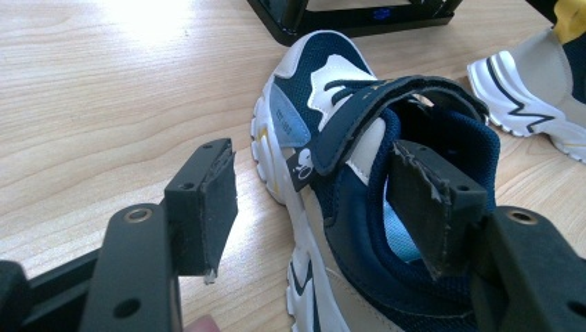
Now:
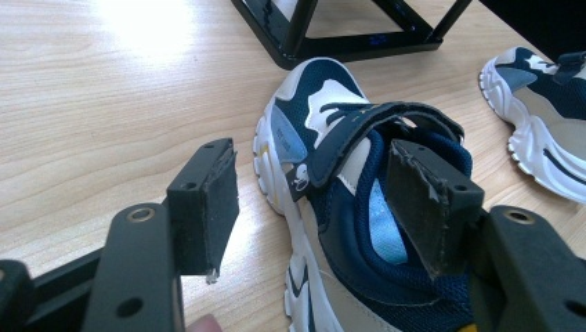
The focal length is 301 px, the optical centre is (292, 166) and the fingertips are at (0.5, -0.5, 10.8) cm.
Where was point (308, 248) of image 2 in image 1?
[313, 242]
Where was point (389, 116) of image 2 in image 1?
[405, 93]
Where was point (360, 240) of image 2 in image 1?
[373, 237]
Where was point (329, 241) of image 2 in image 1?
[337, 237]
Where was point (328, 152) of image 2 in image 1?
[335, 135]
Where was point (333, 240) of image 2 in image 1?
[342, 235]
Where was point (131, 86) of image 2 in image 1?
[115, 64]
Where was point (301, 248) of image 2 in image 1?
[305, 242]
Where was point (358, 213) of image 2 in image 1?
[371, 205]
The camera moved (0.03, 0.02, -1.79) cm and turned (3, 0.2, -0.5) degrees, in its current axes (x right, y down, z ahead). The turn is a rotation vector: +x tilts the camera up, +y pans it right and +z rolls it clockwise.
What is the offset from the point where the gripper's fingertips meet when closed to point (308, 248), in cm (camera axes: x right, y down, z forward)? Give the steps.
Match in image 1: (313, 242)
Lens distortion: small
Corrected for the turn = (313, 242) rotated by (-3, -0.2, 0.5) degrees = (312, 259)
Disparity in y = 259 − 248 = 11 px
Pixels from centre = 259 − 166 = 93 px
Depth = (focal length × move down − pixels from centre × move ahead) / disparity = (301 × 0.02 − 93 × (-1.79)) / 11 = (6.02 − (-166.47)) / 11 = 172.49 / 11 = 15.7 cm
Right of the camera = (x − centre x) × depth / focal length = (308 − 292) × 15.7 / 301 = 0.8 cm
Down from the camera = (y − centre y) × depth / focal length = (248 − 166) × 15.7 / 301 = 4.3 cm
Offset = (right, down, depth) − fingertips = (0.8, 4.3, 15.7) − (0.5, -0.5, 10.8) = (0.3, 4.8, 4.9) cm
Between the fingers? no
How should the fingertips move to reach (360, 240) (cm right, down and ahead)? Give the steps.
Match in image 1: (373, 237)
Lens distortion: small
Corrected for the turn = (373, 237) rotated by (-3, -0.2, 0.5) degrees = (372, 254)
Disparity in y = 254 − 240 = 14 px
Pixels from centre = 254 − 166 = 88 px
Depth = (focal length × move down − pixels from centre × move ahead) / disparity = (301 × 0.02 − 88 × (-1.79)) / 14 = (6.02 − (-157.52)) / 14 = 163.54 / 14 = 11.7 cm
Right of the camera = (x − centre x) × depth / focal length = (360 − 292) × 11.7 / 301 = 2.6 cm
Down from the camera = (y − centre y) × depth / focal length = (240 − 166) × 11.7 / 301 = 2.9 cm
Offset = (right, down, depth) − fingertips = (2.6, 2.9, 11.7) − (0.5, -0.5, 10.8) = (2.1, 3.4, 0.9) cm
Between the fingers? no
